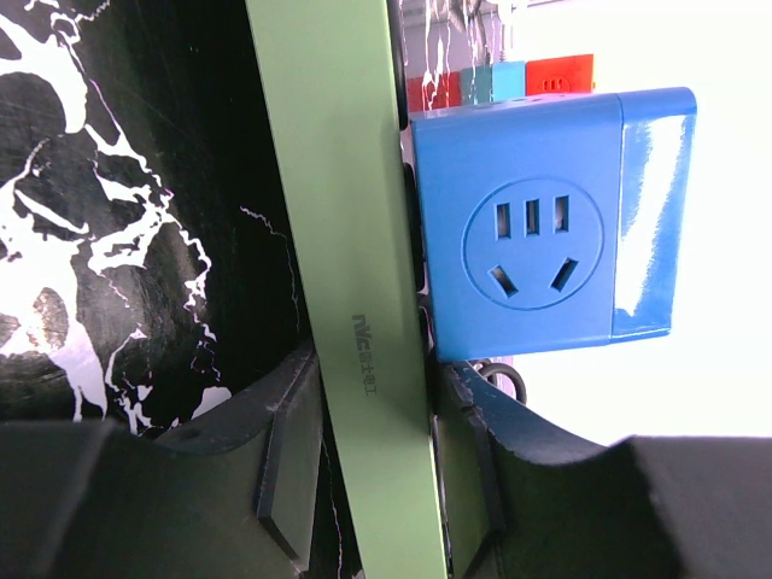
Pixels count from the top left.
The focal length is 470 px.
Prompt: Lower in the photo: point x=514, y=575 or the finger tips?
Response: point x=514, y=575

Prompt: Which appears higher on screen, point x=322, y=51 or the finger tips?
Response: point x=322, y=51

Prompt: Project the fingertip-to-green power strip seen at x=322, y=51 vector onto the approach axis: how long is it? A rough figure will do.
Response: 2 centimeters

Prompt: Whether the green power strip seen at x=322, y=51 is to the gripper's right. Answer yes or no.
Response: no

